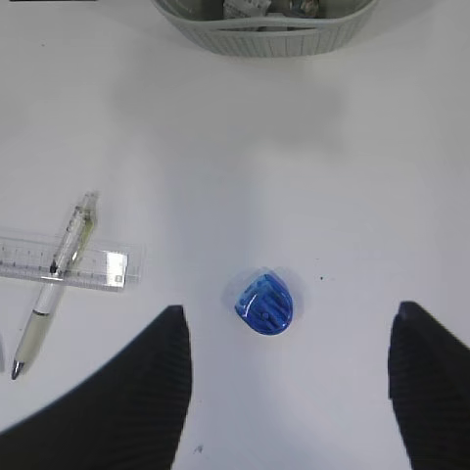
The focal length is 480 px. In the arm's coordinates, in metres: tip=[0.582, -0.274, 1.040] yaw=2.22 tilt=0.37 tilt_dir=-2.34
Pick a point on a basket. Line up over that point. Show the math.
Basket: pixel (305, 36)
Going straight down, the gripper lands at: (300, 228)
Gap right in the image ≈ 0.004 m
Gap up in the image ≈ 0.125 m
Image right, in the arm's axes = (cos(yaw), sin(yaw)) = (cos(2.22), sin(2.22)) = (-0.605, 0.797)
Image up, in the arm's axes = (-sin(yaw), cos(yaw)) = (-0.797, -0.605)
Move = gap right · image right + gap up · image up = 0.004 · (-0.605, 0.797) + 0.125 · (-0.797, -0.605) = (-0.102, -0.072) m
Target = tip + move = (0.582, -0.274) + (-0.102, -0.072) = (0.480, -0.346) m
Distance to move = √((-0.102)² + (-0.072)²) = 0.125 m
Already lined up (within 0.02 m)? 0.125 ≥ 0.02, so no
